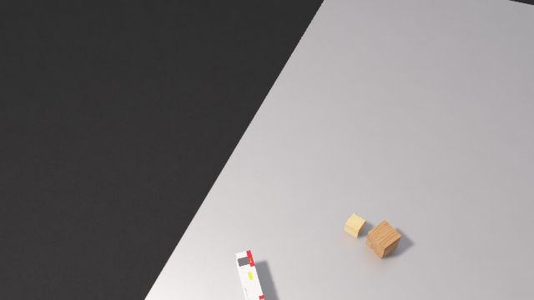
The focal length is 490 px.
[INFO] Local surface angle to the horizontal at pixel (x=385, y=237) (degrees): 0
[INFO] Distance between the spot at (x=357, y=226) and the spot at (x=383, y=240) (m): 0.05
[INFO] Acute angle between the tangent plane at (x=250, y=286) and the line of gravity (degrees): 90
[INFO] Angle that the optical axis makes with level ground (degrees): 50
